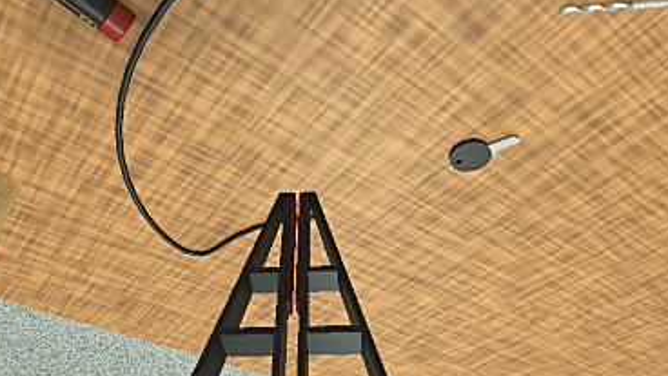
Quick one: lateral offset from the jaws to the drill bit? (Unit: centimeters) A rough figure will do. Write numbers in words. Right sixteen centimetres
How far is the key in front of your fingers, counting only the gripper's forward direction? (Unit: centimeters) A rough figure will do. Write numbers in words. Fifteen centimetres
Distance from the jaw tips to the drill bit along the approach axis? (Unit: centimeters) A rough figure will do. Write numbers in words. Fifteen centimetres
Tell me the sideways offset of the key relative to the end effector. (Unit: centimeters) A rough figure will do. Write numbers in words. Right eleven centimetres
